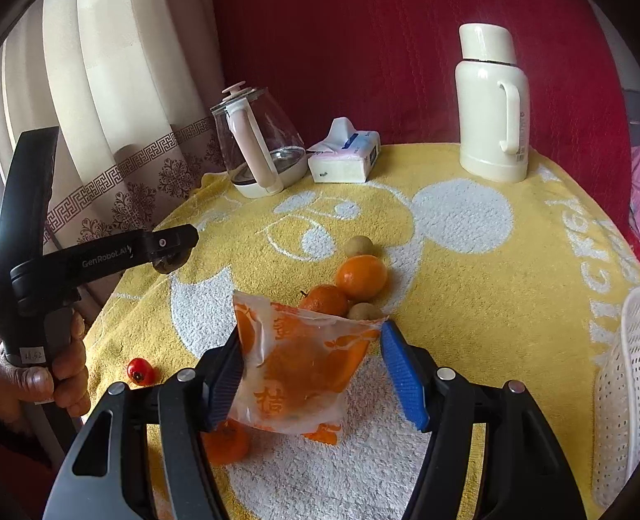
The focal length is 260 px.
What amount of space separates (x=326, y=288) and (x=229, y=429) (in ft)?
0.405

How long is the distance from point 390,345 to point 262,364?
0.054 m

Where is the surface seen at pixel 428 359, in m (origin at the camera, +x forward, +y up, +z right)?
(0.083, -0.036, 0.040)

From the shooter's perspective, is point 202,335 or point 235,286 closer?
point 202,335

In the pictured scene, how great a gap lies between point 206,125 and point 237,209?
2.017ft

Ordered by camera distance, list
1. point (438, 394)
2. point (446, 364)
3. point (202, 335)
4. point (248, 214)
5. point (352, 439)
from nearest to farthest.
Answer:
1. point (438, 394)
2. point (352, 439)
3. point (446, 364)
4. point (202, 335)
5. point (248, 214)

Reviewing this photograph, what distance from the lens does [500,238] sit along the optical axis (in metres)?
0.220

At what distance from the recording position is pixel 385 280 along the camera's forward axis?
0.678ft

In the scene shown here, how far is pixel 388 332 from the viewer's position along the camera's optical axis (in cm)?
10.5

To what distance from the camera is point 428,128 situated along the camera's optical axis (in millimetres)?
722

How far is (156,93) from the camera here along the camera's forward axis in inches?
21.01

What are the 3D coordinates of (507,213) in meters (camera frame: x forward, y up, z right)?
(0.241, 0.056, 0.225)

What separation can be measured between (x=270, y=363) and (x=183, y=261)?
0.124 m

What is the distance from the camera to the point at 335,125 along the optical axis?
0.425 metres

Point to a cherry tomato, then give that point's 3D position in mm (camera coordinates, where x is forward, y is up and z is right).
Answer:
(141, 371), at (183, -108, -171)

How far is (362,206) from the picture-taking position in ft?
1.029

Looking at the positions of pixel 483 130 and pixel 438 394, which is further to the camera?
pixel 483 130

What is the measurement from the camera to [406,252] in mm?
244

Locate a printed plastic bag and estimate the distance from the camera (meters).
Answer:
(300,370), 0.100 meters
